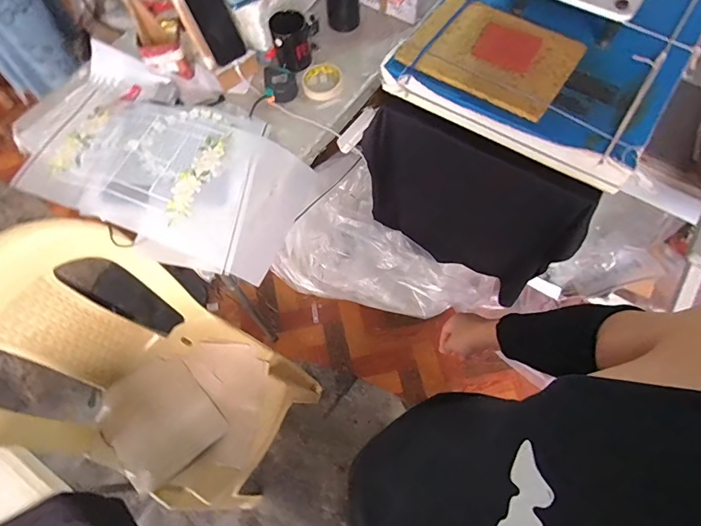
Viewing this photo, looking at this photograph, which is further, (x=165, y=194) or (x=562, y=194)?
(x=165, y=194)

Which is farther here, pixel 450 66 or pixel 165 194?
pixel 165 194

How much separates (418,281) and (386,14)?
690mm

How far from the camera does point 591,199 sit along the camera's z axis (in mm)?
692

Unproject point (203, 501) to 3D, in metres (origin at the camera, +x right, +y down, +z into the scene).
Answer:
(-0.328, 0.533, 0.972)

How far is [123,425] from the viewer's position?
3.329ft

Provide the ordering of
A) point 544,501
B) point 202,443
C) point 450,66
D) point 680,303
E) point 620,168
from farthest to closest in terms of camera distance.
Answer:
point 680,303 > point 202,443 > point 450,66 > point 620,168 > point 544,501

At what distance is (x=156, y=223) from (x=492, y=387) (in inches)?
46.92

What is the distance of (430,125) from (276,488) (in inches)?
47.35

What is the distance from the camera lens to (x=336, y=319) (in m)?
1.623

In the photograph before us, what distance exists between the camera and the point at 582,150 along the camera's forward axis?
24.60 inches

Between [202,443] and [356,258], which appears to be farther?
[356,258]

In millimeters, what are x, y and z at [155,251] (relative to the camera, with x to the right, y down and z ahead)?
(-380, -22, 851)

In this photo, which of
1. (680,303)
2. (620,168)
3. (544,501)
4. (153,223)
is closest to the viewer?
(544,501)

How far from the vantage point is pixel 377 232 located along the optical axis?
1186 millimetres

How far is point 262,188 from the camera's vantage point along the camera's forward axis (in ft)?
2.911

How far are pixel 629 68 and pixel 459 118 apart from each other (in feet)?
0.947

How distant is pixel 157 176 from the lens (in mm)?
883

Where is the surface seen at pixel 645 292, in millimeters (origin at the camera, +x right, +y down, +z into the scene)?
(852, 85, 1227)

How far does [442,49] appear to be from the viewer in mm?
719

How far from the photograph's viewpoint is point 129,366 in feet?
3.562

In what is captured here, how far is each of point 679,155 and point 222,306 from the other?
4.741 ft

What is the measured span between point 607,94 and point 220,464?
1.075m
